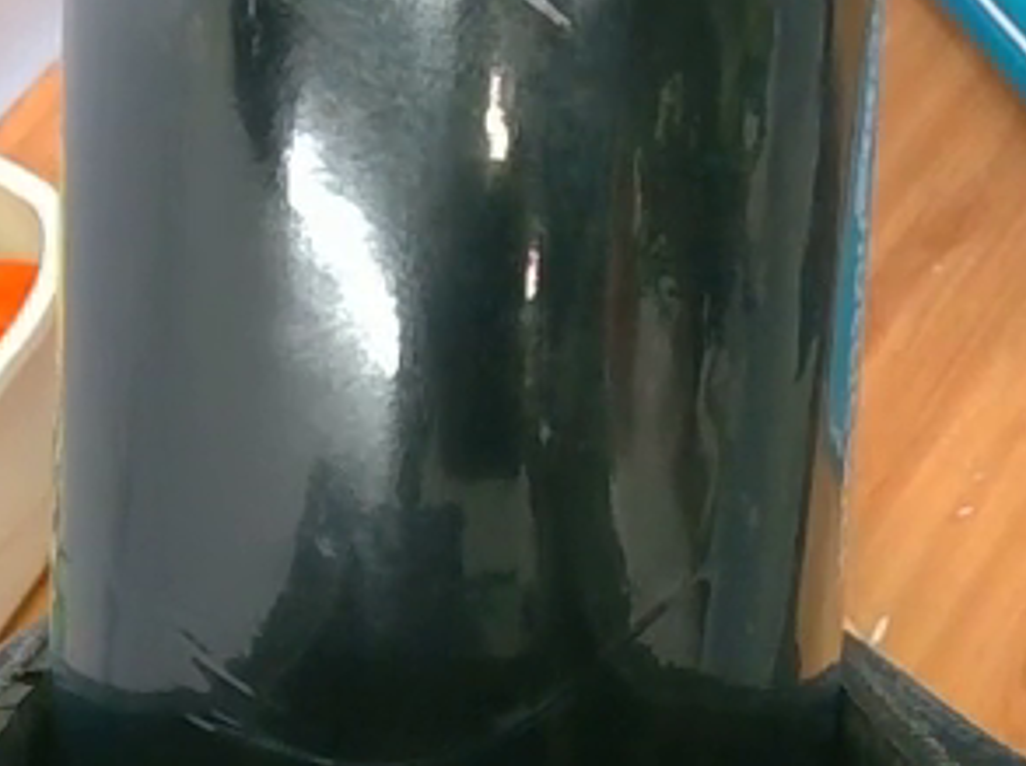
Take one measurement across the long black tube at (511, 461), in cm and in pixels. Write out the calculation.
Actual size ~ 5.7 cm
Endpoints: (64, 452), (838, 468)
Apparent size = sqrt((838 - 64)**2 + (468 - 452)**2) = 774 px
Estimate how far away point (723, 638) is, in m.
0.106
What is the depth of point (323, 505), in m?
0.100
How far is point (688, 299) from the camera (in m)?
0.100
